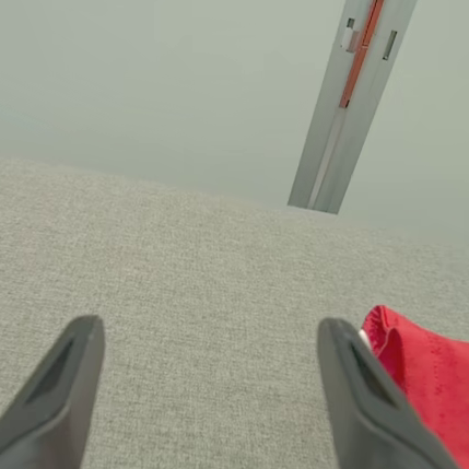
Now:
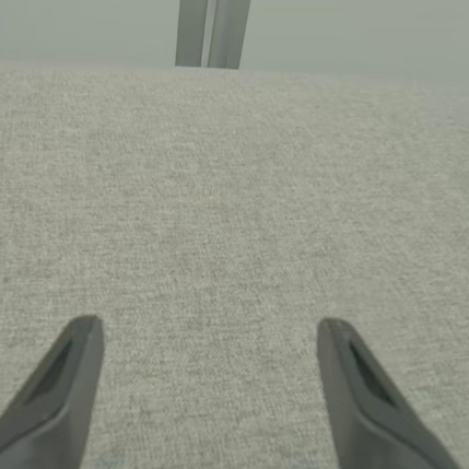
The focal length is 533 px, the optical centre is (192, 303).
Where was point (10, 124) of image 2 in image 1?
[197, 231]
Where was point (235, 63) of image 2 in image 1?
[336, 205]
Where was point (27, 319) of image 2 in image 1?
[214, 339]
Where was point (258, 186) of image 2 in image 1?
[350, 294]
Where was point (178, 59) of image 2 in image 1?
[291, 195]
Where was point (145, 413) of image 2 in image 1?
[276, 396]
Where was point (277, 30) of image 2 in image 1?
[374, 185]
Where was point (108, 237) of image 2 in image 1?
[257, 306]
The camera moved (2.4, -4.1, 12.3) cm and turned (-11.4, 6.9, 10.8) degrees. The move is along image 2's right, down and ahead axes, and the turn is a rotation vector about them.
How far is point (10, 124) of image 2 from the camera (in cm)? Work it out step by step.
Same point in image 1: (197, 231)
Lens distortion: small
Corrected for the turn = (197, 231) rotated by (11.4, -6.9, -10.8) degrees = (107, 125)
Disparity in x = 107 - 10 = 97 px
Pixels from centre = 107 - 192 = -85 px
Depth = (focal length * move right - pixels from centre * move ahead) / disparity = (533 * 2.4 - (-85) * 12.3) / 97 = (1279.2 - (-1045.5)) / 97 = 2324.7 / 97 = 24.0 cm
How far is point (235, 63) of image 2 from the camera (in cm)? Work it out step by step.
Same point in image 1: (336, 205)
Lens distortion: small
Corrected for the turn = (336, 205) rotated by (11.4, -6.9, -10.8) degrees = (244, 73)
Disparity in y = 73 - 63 = 10 px
Pixels from centre = 73 - 303 = -230 px
Depth = (focal length * move down - pixels from centre * move ahead) / disparity = (533 * (-4.1) - (-230) * 12.3) / 10 = (-2185.3 - (-2829)) / 10 = 643.7 / 10 = 64.4 cm
